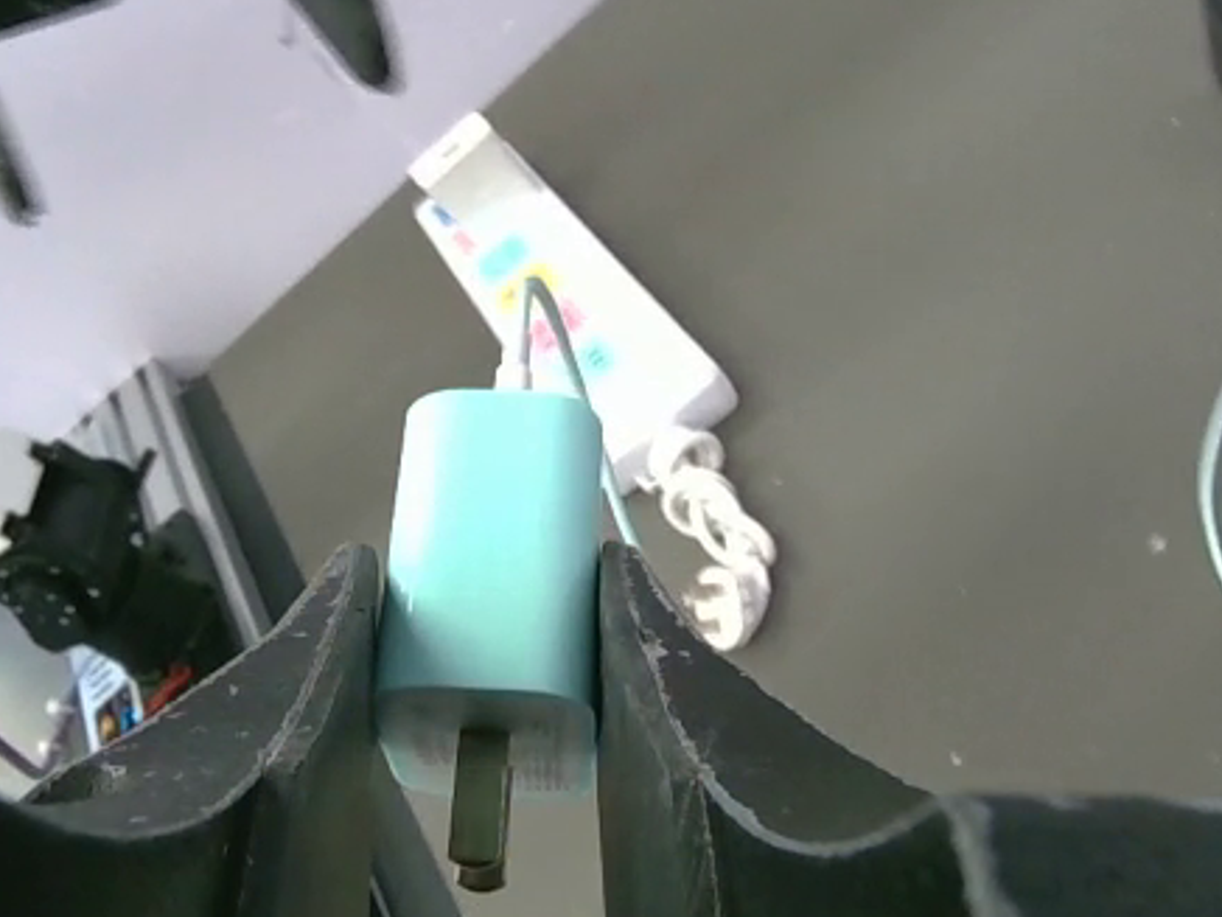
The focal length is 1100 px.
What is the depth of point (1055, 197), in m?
0.50
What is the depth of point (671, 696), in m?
0.09
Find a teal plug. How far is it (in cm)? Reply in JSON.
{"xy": [489, 621], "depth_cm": 12.6}
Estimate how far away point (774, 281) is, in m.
0.57
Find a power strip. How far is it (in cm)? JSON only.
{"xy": [503, 228], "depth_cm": 67.4}
